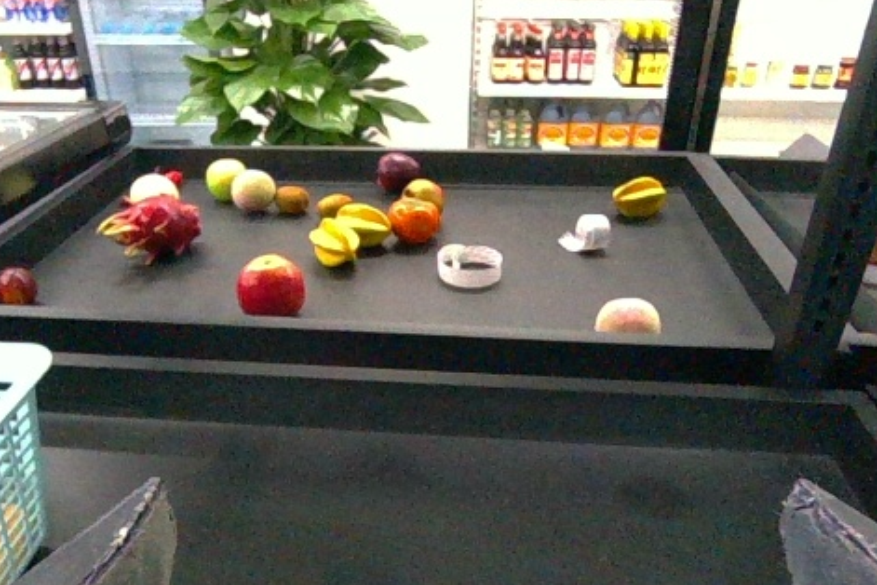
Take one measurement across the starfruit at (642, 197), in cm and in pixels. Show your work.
Physical size ~ 8.7 cm
Edges: (617, 206), (665, 190)
Size in pixels = sqrt((665 - 617)**2 + (206 - 190)**2) = 51 px
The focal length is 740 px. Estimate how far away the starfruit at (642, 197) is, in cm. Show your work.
Distance = focal length * physical size / size in pixels = 740 * 8.7 / 51 = 126.2 cm
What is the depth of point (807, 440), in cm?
76.7
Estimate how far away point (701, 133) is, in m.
1.773
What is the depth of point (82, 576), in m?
0.077
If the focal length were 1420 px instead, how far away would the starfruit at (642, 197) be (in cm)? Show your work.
Distance = focal length * physical size / size in pixels = 1420 * 8.7 / 51 = 242.2 cm
